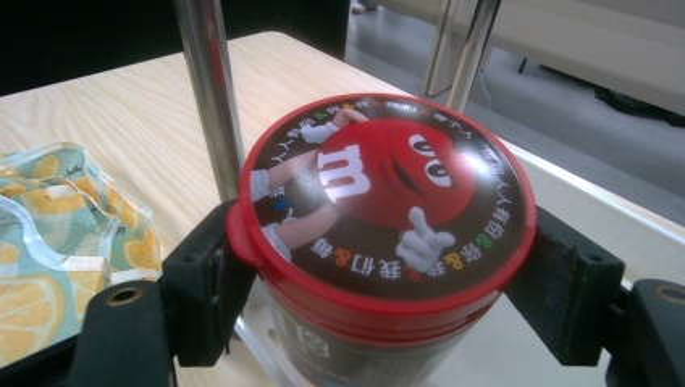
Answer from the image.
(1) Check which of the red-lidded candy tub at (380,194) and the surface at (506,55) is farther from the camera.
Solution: surface at (506,55)
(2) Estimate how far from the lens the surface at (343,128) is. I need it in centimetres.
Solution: 8.8
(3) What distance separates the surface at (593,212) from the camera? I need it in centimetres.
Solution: 21.8
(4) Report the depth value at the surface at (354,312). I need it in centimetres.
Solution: 6.1
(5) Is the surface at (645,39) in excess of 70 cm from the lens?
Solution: yes
